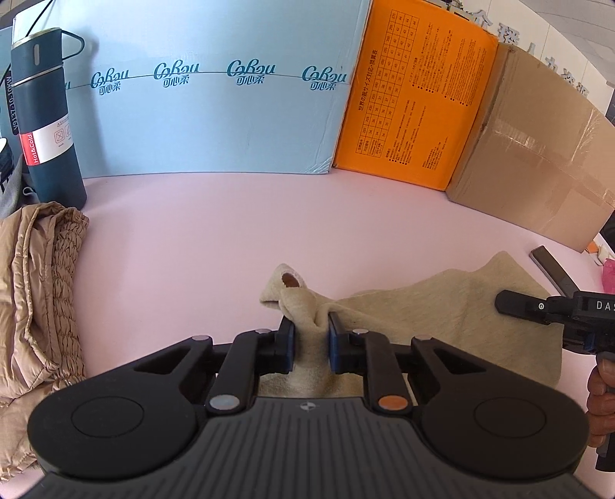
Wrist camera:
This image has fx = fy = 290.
Prompt: Find the distance between the brown carton and the camera. Measure in inches. It may not be in the frame, in which case answer 'skip'.
Response: 12.9 in

Prompt: how much further is point column 539, row 217 than point column 172, row 212 from the cam
Measure in inches.
Response: 4.4 in

Prompt: Give me the range from the camera to point column 394, row 234. Measure in inches.
Response: 13.4 in

Prompt: I'd like to know the distance between the pink table near column 199, row 238 and point column 330, row 53. Measure in inches. It may not be in the frame, in which case answer 'skip'.
Response: 10.3 in

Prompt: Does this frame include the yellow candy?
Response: no

